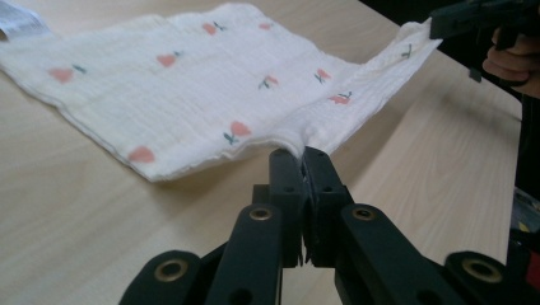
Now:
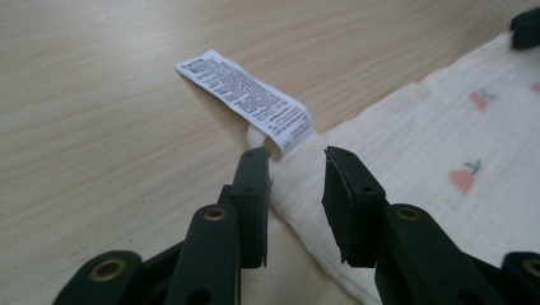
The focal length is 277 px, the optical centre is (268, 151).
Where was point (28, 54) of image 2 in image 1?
out of view
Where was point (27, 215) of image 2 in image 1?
out of view
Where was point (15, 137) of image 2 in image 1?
out of view
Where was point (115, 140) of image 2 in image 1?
out of view
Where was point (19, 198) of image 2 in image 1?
out of view
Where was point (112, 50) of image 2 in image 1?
out of view
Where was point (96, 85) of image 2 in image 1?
out of view
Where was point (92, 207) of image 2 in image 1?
out of view
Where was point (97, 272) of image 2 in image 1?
on the gripper
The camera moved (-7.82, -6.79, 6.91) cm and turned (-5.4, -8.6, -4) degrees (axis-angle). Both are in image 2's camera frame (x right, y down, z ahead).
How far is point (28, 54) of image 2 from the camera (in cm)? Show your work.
Match in image 1: out of view, so can't triangulate
Depth ≈ 14.5 cm
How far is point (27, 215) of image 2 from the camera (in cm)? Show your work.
Match in image 1: out of view, so can't triangulate
Depth ≈ 10.5 cm
